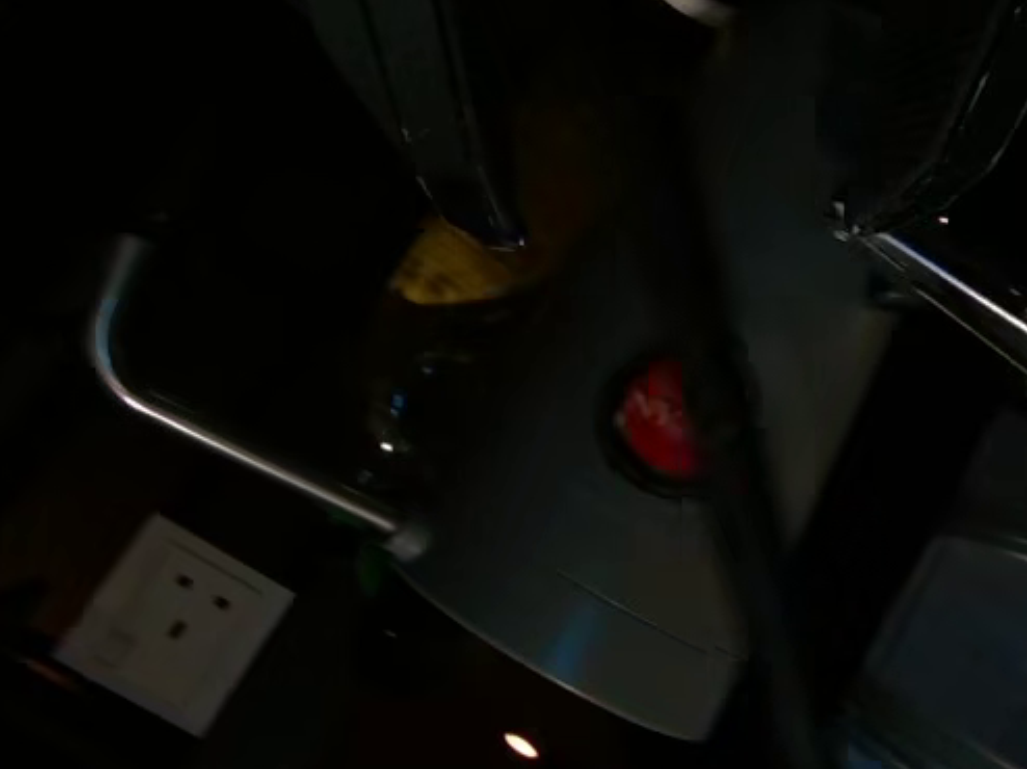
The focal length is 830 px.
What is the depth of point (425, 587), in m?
0.23
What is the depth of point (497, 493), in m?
0.23
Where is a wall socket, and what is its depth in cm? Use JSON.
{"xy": [179, 620], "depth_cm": 40.3}
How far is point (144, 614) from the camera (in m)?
0.40
